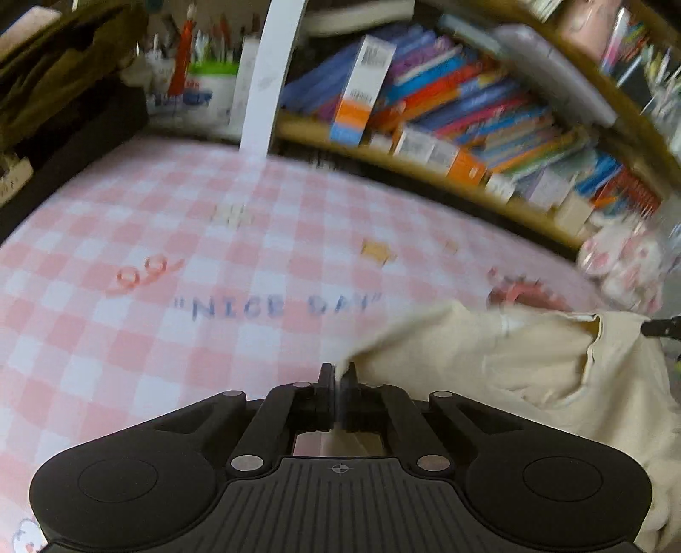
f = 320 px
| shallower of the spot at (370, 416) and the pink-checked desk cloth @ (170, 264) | The spot at (370, 416). |
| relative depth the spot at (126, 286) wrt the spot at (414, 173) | -237 millimeters. |
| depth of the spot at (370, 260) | 284 millimeters. |
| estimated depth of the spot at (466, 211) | 462 millimeters. |
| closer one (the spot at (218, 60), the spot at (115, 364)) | The spot at (115, 364). |
